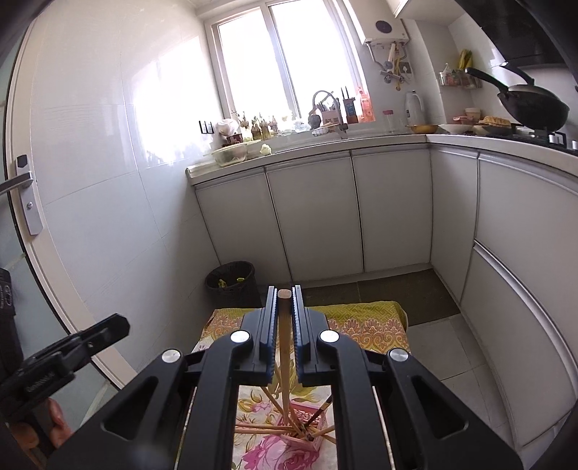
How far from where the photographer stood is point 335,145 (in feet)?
2.932

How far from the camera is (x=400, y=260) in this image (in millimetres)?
1091

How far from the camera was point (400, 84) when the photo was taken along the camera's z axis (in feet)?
3.609

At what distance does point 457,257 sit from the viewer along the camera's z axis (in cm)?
73.8

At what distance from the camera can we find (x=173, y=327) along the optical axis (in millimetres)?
783

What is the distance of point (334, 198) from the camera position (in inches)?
39.53

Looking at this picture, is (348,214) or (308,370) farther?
(348,214)

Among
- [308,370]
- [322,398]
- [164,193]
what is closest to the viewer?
[308,370]

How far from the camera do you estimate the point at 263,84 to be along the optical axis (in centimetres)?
139.1

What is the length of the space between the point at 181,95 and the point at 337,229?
1.147 metres

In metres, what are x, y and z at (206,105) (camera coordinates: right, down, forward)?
(-0.540, -0.921, 1.263)

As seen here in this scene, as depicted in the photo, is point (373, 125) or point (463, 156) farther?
point (373, 125)

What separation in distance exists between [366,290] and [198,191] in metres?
1.045

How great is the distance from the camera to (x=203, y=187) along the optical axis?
3.512 ft

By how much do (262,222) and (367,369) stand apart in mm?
1059

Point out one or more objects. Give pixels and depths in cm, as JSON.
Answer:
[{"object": "pink slotted basket", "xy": [311, 421], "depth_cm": 27.9}, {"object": "wooden chopstick", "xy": [284, 325], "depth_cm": 12.0}]

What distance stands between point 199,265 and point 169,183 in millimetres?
425

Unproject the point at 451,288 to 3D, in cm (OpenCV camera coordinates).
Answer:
(78.4, 23.4, 81.7)
